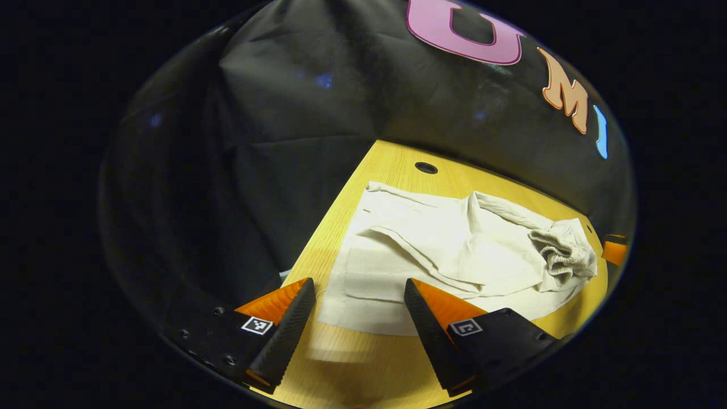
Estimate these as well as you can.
nearer the camera, the spot at (264, 188) or the spot at (328, 271): the spot at (328, 271)
estimated 3D distance, the spot at (424, 312) to the spot at (328, 271): 11.5 centimeters
closer to camera (the spot at (446, 190) vs the spot at (401, 208)): the spot at (401, 208)
the spot at (496, 263) depth estimate: 18.8 centimeters
range the spot at (496, 263) to the spot at (401, 208): 17.1 centimeters
the spot at (264, 188) → the spot at (446, 190) length: 49.3 centimeters
